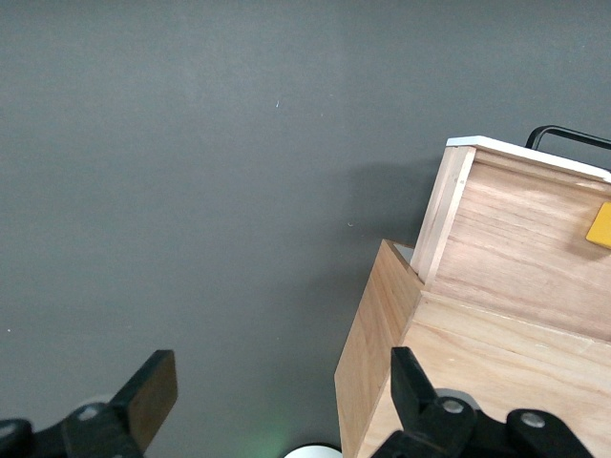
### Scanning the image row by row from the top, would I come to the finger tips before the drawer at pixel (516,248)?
No.

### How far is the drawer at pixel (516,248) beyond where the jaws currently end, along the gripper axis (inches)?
Something like 11.4 inches.

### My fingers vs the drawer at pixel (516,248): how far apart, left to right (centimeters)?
Estimate: 26.4 centimeters right.

